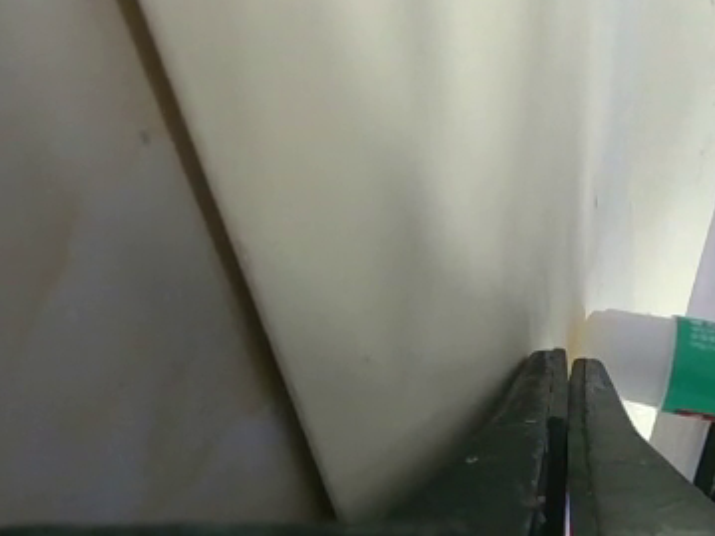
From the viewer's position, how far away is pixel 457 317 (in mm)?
113

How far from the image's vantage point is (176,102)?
0.065 m

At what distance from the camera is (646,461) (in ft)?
0.300

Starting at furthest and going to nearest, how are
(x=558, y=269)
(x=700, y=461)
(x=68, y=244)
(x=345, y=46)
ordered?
1. (x=700, y=461)
2. (x=558, y=269)
3. (x=345, y=46)
4. (x=68, y=244)

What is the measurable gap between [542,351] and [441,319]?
0.040 m

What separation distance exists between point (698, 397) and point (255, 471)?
0.101 meters

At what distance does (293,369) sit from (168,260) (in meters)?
0.020

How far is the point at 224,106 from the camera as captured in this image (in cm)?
6.9

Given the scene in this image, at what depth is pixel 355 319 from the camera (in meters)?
0.091

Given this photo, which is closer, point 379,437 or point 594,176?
point 379,437

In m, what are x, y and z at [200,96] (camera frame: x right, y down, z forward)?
(-0.011, -0.012, 0.067)

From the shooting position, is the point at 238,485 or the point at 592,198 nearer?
the point at 238,485

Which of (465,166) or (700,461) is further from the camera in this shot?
(700,461)

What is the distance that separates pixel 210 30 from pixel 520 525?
48 mm

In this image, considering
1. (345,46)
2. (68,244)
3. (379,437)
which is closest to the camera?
(68,244)

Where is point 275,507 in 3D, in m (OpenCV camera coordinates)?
(-0.007, 0.023, 0.087)

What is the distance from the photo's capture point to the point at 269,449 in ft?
0.277

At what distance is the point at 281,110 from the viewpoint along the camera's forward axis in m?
0.074

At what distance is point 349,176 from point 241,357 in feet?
0.065

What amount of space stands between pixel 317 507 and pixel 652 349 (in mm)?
86

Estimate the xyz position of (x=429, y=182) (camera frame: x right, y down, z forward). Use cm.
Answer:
(0.8, -1.0, 9.9)

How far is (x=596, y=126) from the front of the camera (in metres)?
0.150

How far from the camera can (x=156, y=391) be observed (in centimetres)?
7.0
